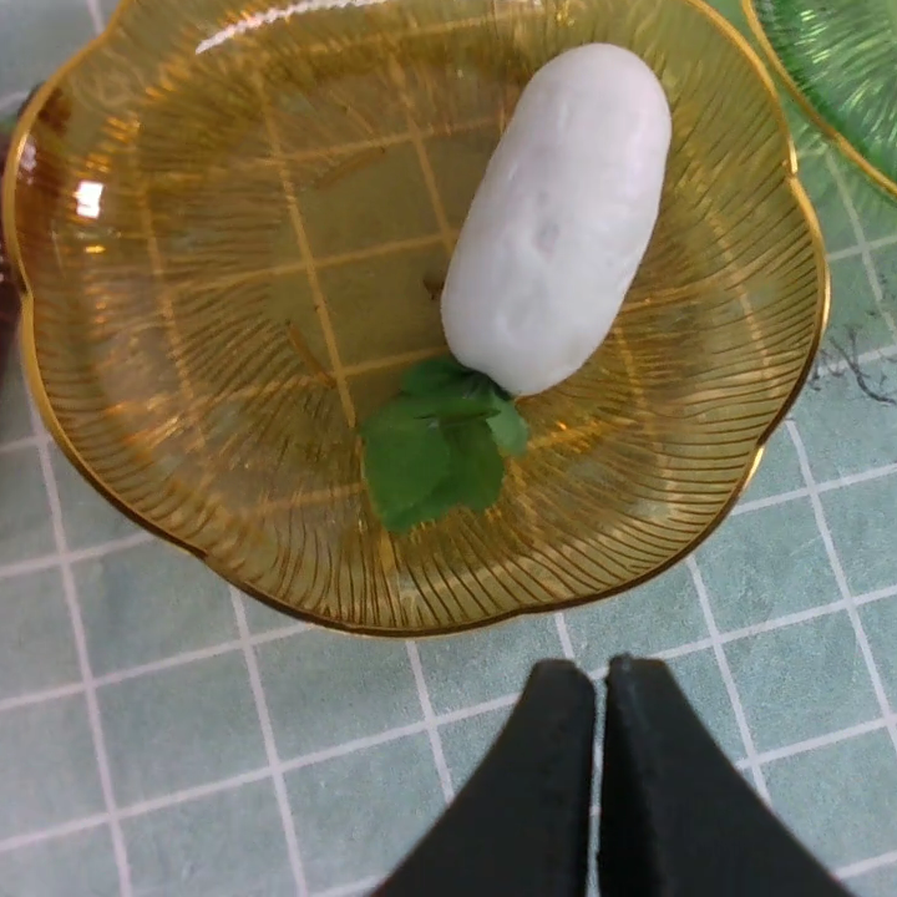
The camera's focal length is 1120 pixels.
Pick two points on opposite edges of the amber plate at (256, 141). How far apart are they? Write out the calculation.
Real size ≈ 23.9 cm
Opposite edges: (24, 318), (825, 318)
Apparent size = 825 - 24 = 801 px
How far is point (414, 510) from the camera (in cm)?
33.9
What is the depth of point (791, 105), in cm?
39.5
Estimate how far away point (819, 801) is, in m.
0.357
